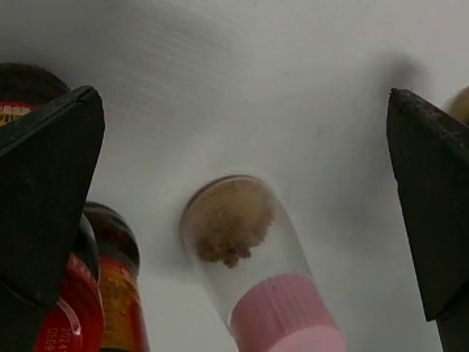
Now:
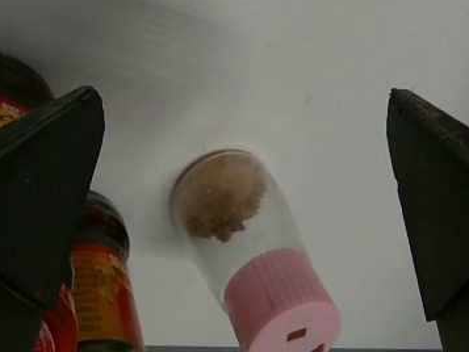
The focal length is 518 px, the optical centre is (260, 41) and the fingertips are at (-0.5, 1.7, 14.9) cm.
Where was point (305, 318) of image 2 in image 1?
[311, 341]
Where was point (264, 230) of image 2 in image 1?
[272, 255]
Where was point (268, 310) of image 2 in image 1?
[275, 332]
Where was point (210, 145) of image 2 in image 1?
[223, 169]
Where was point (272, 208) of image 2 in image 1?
[280, 234]
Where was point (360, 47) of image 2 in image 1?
[373, 82]
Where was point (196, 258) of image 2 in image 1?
[204, 281]
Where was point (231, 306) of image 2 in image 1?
[238, 328]
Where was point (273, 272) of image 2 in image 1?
[282, 295]
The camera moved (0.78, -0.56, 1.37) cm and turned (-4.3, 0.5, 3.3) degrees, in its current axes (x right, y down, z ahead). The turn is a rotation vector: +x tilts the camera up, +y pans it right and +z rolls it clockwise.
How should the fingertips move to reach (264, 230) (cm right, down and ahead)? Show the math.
In image 1: (272, 255)
Lens distortion: small
Without the rotation = (272, 255) rotated by (4.3, -0.5, -3.3) degrees = (278, 210)
Disparity in y = 210 - 230 = -20 px
Pixels from centre = 210 - 41 = 169 px
Depth = (focal length * move down - pixels from centre * move ahead) / disparity = (518 * (-0.56) - 169 * 1.37) / (-20) = (-290.08 - 231.53) / (-20) = -521.61 / (-20) = 26.1 cm
Right of the camera = (x - centre x) * depth / focal length = (264 - 260) * 26.1 / 518 = 0.2 cm
Down from the camera = (y - centre y) * depth / focal length = (230 - 41) * 26.1 / 518 = 9.5 cm
From the fingertips = (right, down, depth) - fingertips = (0.2, 9.5, 26.1) - (-0.5, 1.7, 14.9) = (0.7, 7.8, 11.2) cm
Between the fingers? no
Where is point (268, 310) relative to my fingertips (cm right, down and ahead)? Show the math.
In image 1: (275, 332)
Lens distortion: small
Without the rotation = (275, 332) rotated by (4.3, -0.5, -3.3) degrees = (285, 282)
Disparity in y = 282 - 310 = -28 px
Pixels from centre = 282 - 41 = 241 px
Depth = (focal length * move down - pixels from centre * move ahead) / disparity = (518 * (-0.56) - 241 * 1.37) / (-28) = (-290.08 - 330.17) / (-28) = -620.25 / (-28) = 22.2 cm
Right of the camera = (x - centre x) * depth / focal length = (268 - 260) * 22.2 / 518 = 0.3 cm
Down from the camera = (y - centre y) * depth / focal length = (310 - 41) * 22.2 / 518 = 11.5 cm
From the fingertips = (right, down, depth) - fingertips = (0.3, 11.5, 22.2) - (-0.5, 1.7, 14.9) = (0.8, 9.8, 7.3) cm
Between the fingers? no
